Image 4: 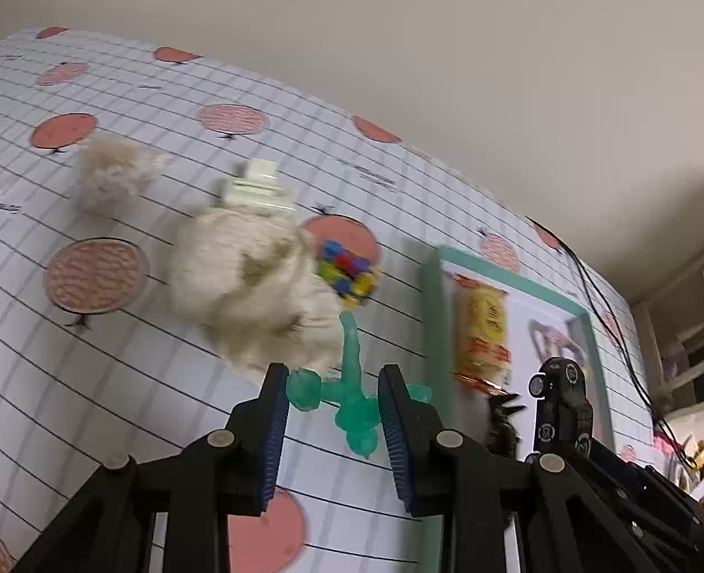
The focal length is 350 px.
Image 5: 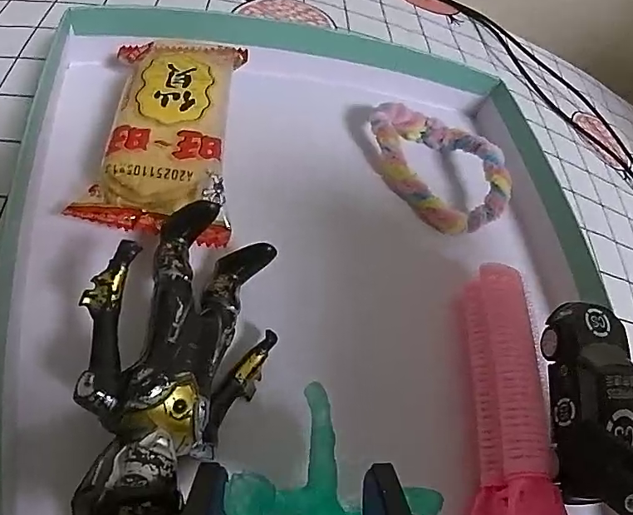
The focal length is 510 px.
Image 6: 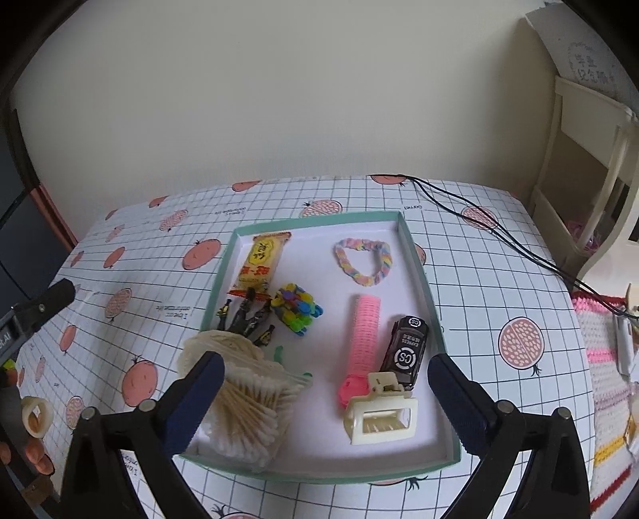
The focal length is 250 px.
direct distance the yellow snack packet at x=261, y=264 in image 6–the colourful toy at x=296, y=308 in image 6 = 3in
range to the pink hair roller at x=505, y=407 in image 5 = 6in
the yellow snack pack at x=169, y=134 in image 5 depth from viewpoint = 7in
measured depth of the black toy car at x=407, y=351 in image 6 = 7in
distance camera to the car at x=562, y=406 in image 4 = 6in
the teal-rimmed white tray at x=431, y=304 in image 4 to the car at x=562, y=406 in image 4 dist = 5in
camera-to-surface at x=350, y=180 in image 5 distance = 9in
